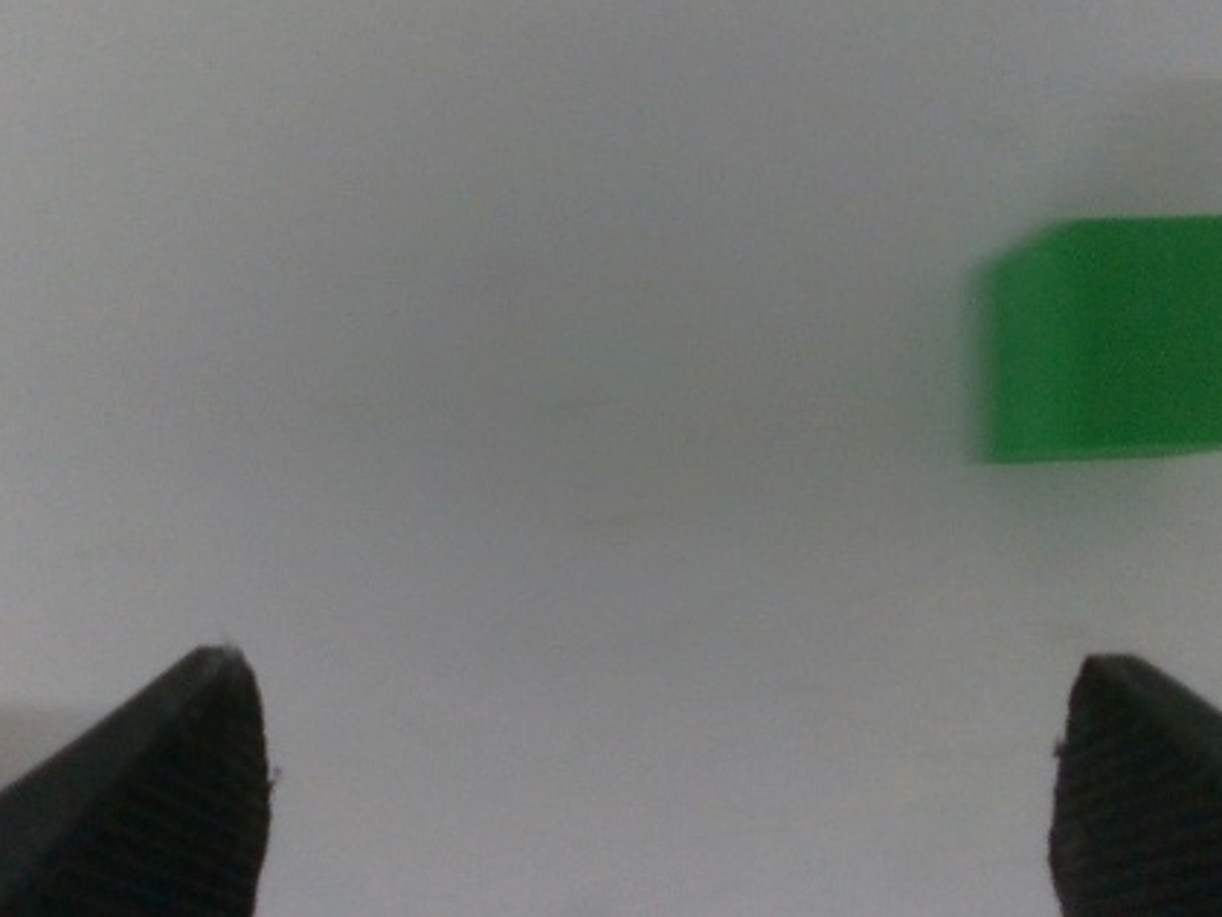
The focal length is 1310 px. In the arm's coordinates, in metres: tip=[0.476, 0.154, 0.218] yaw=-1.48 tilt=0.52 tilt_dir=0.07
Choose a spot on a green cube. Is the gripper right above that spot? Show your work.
Green cube: pixel (1136, 297)
Spot straight below the gripper: (608, 658)
Error right in the image: about 0.107 m
Error up in the image: about 0.077 m
Image right, in the arm's axes = (cos(yaw), sin(yaw)) = (cos(-1.48), sin(-1.48)) = (0.091, -0.996)
Image up, in the arm's axes = (-sin(yaw), cos(yaw)) = (0.996, 0.091)
Move = error right * image right + error up * image up = 0.107 * (0.091, -0.996) + 0.077 * (0.996, 0.091) = (0.086, -0.100) m
New position = tip + move = (0.476, 0.154) + (0.086, -0.100) = (0.562, 0.054) m
Length of the move = sqrt(0.086^2 + (-0.100)^2) = 0.132 m
Lined up (within 0.02 m)? 0.132 >= 0.02, so no
